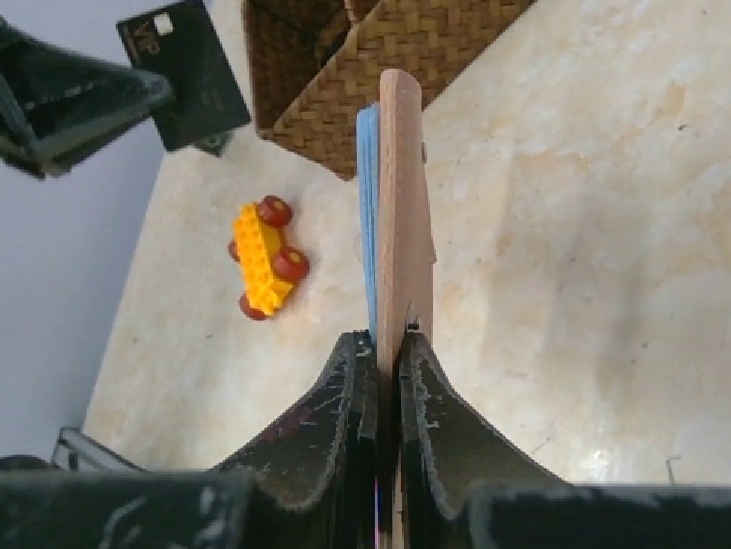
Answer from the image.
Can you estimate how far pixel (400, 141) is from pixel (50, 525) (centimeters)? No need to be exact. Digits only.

10

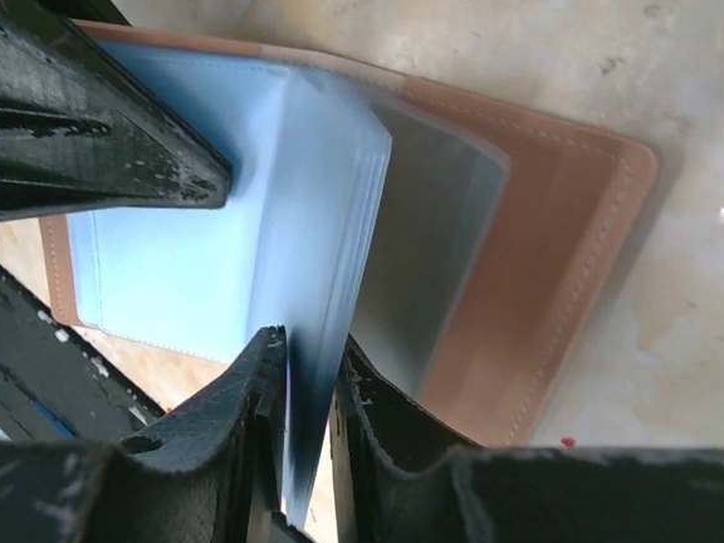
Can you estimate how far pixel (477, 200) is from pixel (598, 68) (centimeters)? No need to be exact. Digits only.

4

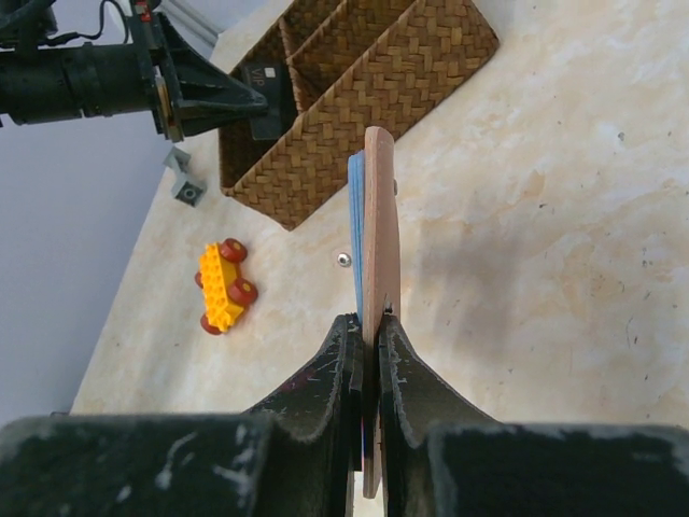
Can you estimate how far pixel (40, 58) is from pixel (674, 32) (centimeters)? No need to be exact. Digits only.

45

